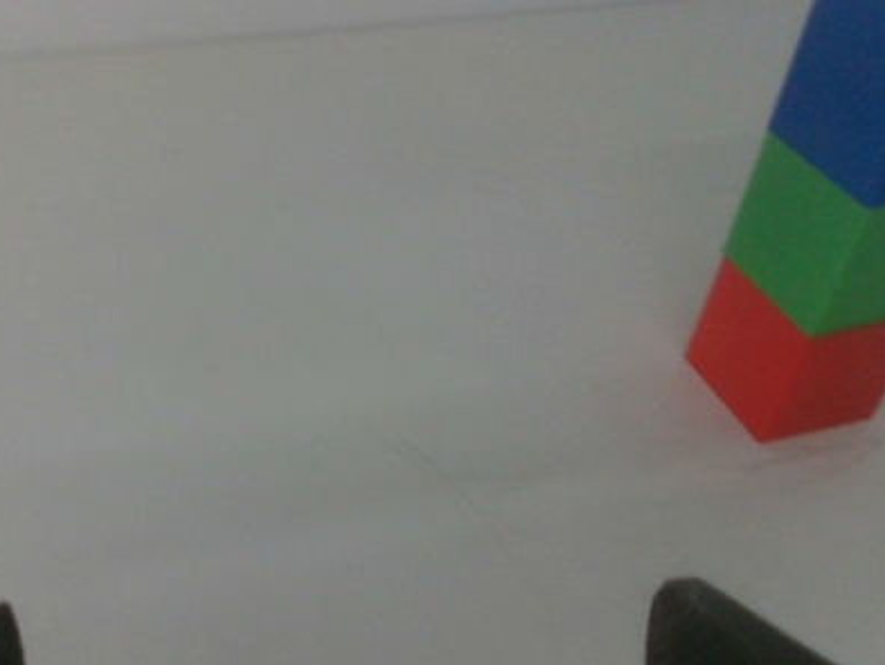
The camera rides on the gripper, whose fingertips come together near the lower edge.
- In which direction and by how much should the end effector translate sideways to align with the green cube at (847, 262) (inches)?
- Right 6.2 inches.
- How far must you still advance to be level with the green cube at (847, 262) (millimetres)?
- 200 millimetres.
